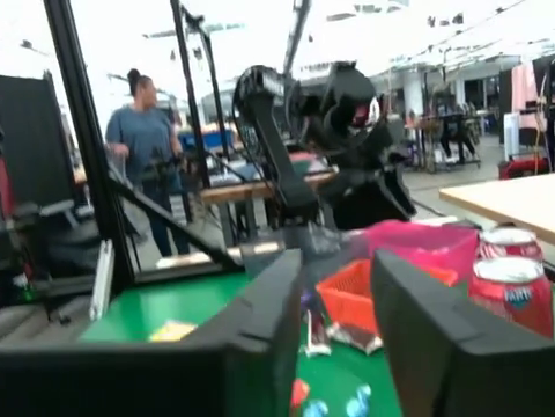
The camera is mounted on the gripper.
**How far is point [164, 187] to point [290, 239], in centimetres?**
182.3 centimetres

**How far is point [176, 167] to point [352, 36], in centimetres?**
364.7 centimetres

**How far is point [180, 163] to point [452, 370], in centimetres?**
253.4 centimetres

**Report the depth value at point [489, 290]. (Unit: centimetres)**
30.2 centimetres

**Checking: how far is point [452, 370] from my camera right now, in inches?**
2.3 inches

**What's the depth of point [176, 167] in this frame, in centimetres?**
245.5 centimetres

